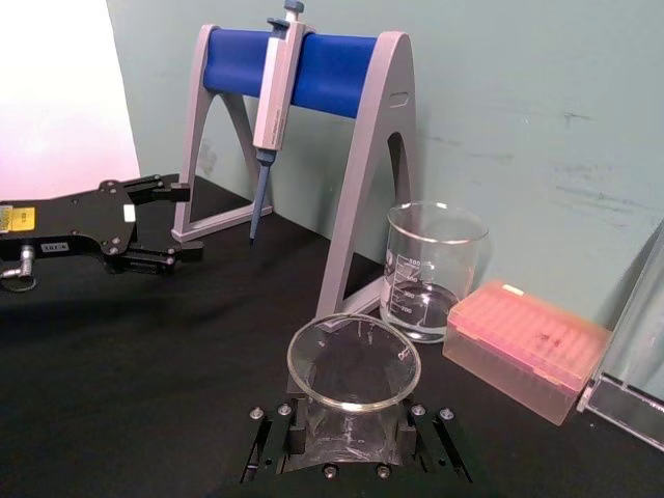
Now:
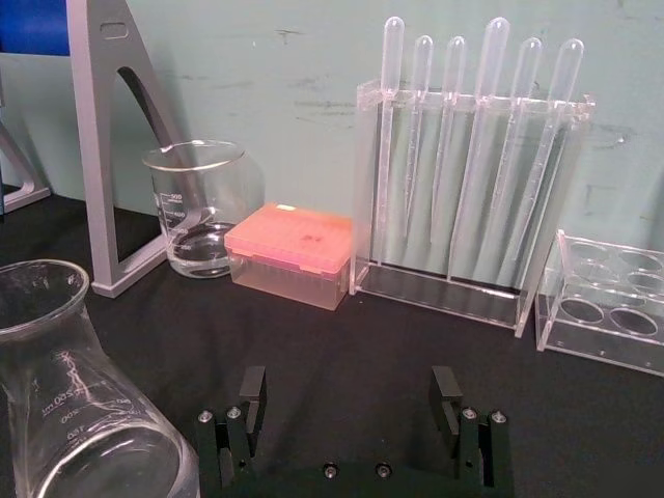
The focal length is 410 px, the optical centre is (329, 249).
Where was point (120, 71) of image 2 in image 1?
[391, 135]
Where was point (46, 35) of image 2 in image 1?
[333, 96]
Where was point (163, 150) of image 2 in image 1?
[401, 208]
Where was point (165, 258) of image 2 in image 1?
[376, 307]
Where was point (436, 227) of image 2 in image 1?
out of view
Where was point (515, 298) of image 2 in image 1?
out of view
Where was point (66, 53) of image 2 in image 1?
[351, 115]
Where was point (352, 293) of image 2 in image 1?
[580, 409]
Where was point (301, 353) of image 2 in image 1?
[522, 470]
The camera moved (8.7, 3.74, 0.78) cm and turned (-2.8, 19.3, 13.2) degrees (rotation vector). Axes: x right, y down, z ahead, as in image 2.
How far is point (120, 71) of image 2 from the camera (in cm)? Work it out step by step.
In image 1: (391, 135)
Lens distortion: small
Corrected for the turn = (391, 135) rotated by (2.8, -19.3, -13.2) degrees = (221, 116)
Parallax in x = 221 - 120 = 101 px
Pixels from centre = 221 - 329 = -108 px
Depth = (focal length · move right - pixels from centre · move ahead) / parallax = (410 · 8.7 - (-108) · 0.78) / 101 = (3567 - (-84.24)) / 101 = 3651.24 / 101 = 36.2 cm
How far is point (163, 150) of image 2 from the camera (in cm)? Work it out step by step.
In image 1: (401, 208)
Lens distortion: small
Corrected for the turn = (401, 208) rotated by (2.8, -19.3, -13.2) degrees = (249, 188)
Parallax in x = 249 - 163 = 86 px
Pixels from centre = 249 - 329 = -80 px
Depth = (focal length · move right - pixels from centre · move ahead) / parallax = (410 · 8.7 - (-80) · 0.78) / 86 = (3567 - (-62.4)) / 86 = 3629.4 / 86 = 42.2 cm
